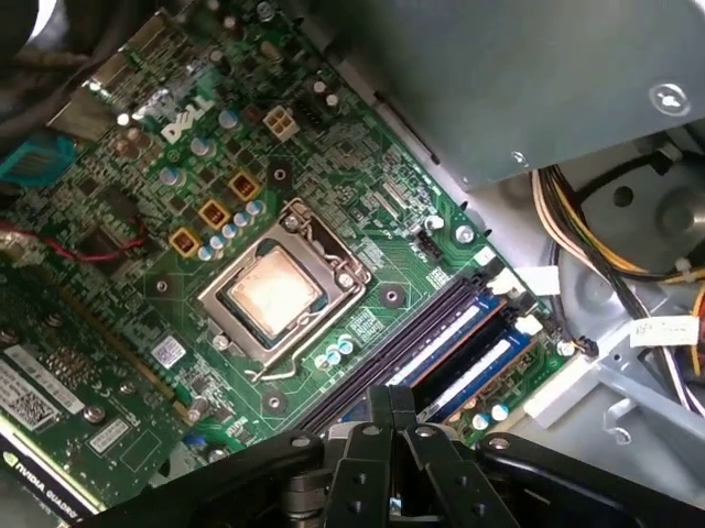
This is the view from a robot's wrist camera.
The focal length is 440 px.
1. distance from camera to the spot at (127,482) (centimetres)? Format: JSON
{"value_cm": 15}
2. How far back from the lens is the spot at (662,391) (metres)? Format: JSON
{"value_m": 0.21}
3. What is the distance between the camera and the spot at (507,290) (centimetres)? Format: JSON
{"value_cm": 19}
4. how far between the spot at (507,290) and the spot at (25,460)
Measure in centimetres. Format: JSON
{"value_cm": 18}
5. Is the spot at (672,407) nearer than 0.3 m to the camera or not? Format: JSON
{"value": true}
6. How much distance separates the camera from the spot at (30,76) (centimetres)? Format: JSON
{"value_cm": 13}
